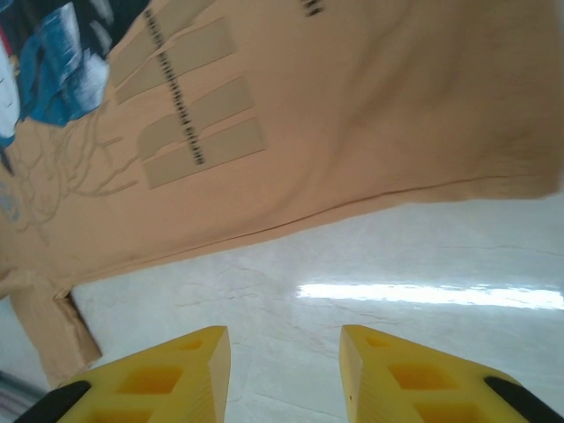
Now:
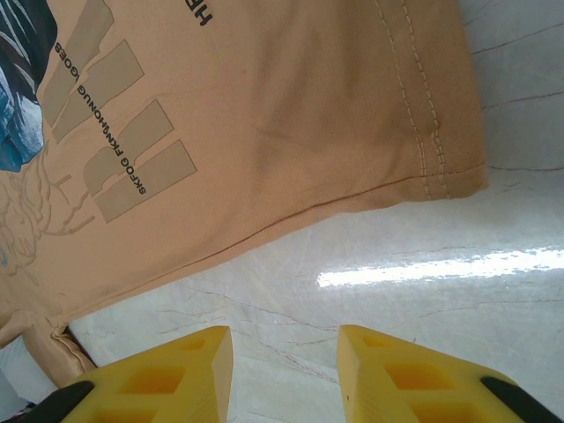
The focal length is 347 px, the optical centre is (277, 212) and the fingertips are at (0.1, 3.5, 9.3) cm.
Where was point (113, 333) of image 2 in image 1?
[122, 302]
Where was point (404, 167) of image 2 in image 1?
[484, 167]
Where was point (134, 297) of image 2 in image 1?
[159, 266]
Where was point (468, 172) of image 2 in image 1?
[546, 176]
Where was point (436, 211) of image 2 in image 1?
[506, 210]
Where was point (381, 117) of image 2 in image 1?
[471, 120]
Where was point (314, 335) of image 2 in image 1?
[347, 319]
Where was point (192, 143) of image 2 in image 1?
[269, 122]
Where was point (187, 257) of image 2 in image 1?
[232, 231]
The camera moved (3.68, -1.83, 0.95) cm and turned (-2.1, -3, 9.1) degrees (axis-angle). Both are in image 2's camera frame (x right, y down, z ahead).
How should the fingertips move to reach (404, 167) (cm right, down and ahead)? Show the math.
Match in image 1: (484, 167)
Lens distortion: small
With the camera's turn undone = (484, 167) rotated by (2.1, 3, -9.1) degrees = (500, 117)
Disparity in x = 500 - 404 = 96 px
Pixels from centre = 500 - 277 = 223 px
Depth = (focal length · move right - pixels from centre · move ahead) / disparity = (347 · 3.68 - 223 · 0.95) / 96 = (1276.96 - 211.85) / 96 = 1065.11 / 96 = 11.1 cm
Right of the camera = (x - centre x) · depth / focal length = (404 - 277) · 11.1 / 347 = 4.1 cm
Down from the camera = (y - centre y) · depth / focal length = (167 - 212) · 11.1 / 347 = -1.4 cm
From the fingertips = (right, down, depth) - fingertips = (4.1, -1.4, 11.1) - (0.1, 3.5, 9.3) = (4.0, -4.9, 1.8) cm
Would closing now pinch that exact spot? no
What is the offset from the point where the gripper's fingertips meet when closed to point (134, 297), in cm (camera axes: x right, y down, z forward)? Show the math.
Match in image 1: (159, 266)
Lens distortion: small
With the camera's turn undone = (159, 266) rotated by (2.1, 3, -9.1) degrees = (188, 268)
Disparity in x = 188 - 134 = 54 px
Pixels from centre = 188 - 277 = -89 px
Depth = (focal length · move right - pixels from centre · move ahead) / disparity = (347 · 3.68 - (-89) · 0.95) / 54 = (1276.96 - (-84.55)) / 54 = 1361.51 / 54 = 25.2 cm
Right of the camera = (x - centre x) · depth / focal length = (134 - 277) · 25.2 / 347 = -10.4 cm
Down from the camera = (y - centre y) · depth / focal length = (297 - 212) · 25.2 / 347 = 6.2 cm
From the fingertips = (right, down, depth) - fingertips = (-10.4, 6.2, 25.2) - (0.1, 3.5, 9.3) = (-10.5, 2.7, 15.9) cm
Would closing now pinch that exact spot? no
